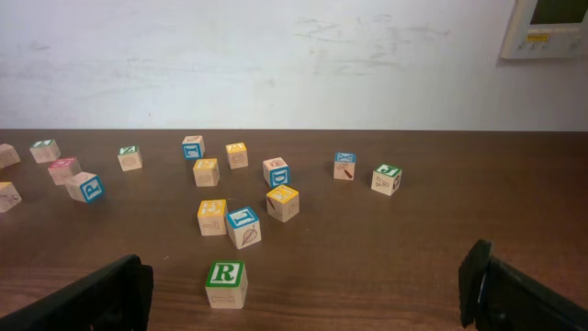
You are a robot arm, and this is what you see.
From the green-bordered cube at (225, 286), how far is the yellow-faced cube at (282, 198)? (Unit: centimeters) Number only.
13.6
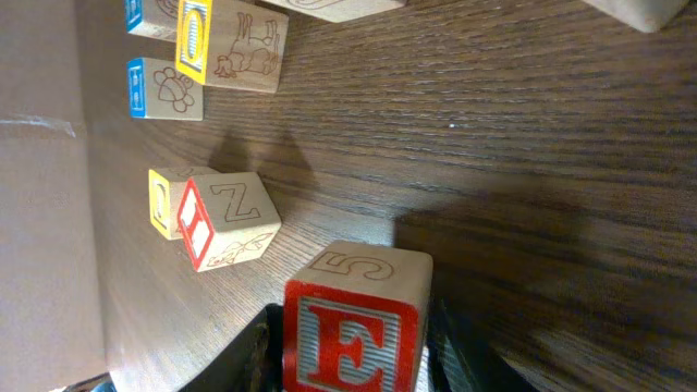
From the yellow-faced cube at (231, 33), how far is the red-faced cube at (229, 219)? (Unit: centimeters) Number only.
6.8
